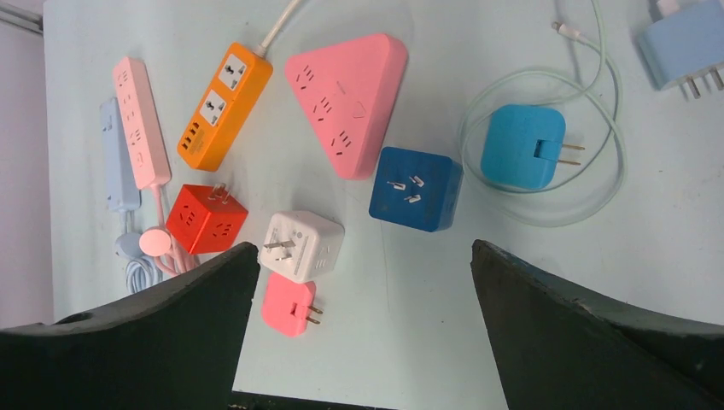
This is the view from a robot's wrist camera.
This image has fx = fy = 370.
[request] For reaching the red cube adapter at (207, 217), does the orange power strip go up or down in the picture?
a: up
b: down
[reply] b
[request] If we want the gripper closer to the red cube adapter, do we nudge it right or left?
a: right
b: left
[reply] b
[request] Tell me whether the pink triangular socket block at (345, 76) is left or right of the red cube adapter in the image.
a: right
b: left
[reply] a
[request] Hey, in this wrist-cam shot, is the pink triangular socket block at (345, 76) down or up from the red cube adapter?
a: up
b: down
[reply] a
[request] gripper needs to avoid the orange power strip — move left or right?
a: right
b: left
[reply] a
